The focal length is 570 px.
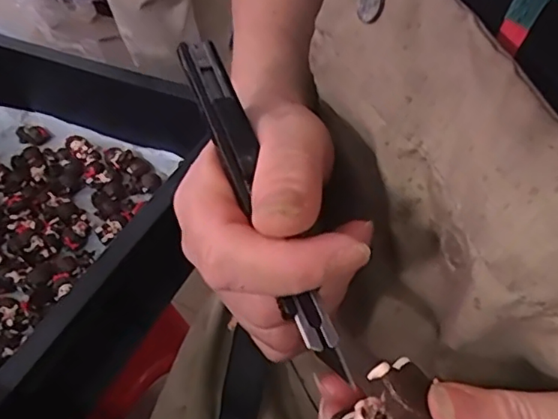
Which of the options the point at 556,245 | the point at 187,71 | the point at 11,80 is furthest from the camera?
the point at 11,80

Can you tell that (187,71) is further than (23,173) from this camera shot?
No

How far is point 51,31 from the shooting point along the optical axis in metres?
1.753

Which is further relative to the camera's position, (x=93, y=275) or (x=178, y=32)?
(x=178, y=32)

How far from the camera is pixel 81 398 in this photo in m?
0.488

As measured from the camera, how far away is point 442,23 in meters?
0.171

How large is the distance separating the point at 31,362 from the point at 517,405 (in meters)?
0.351

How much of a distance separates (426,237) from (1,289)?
0.523 m

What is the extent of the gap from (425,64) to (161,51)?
91.5cm

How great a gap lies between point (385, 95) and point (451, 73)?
0.025m

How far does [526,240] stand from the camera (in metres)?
0.158

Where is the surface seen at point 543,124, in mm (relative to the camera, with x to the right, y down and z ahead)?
(69, -22, 148)

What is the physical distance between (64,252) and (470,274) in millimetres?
511

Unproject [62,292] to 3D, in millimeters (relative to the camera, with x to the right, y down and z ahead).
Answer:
(-211, 81, 553)

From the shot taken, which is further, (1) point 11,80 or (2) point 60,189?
(1) point 11,80

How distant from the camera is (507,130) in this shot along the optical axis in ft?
0.516

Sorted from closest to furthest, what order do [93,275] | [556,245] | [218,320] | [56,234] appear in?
[556,245], [218,320], [93,275], [56,234]

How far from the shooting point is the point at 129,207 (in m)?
0.642

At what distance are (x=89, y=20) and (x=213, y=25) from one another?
0.803 m

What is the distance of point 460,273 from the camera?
0.190m

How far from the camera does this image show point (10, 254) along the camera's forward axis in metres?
0.609

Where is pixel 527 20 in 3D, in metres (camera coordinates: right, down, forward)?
(0.072, -0.055, 0.165)

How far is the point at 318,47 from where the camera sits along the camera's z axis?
0.766 feet
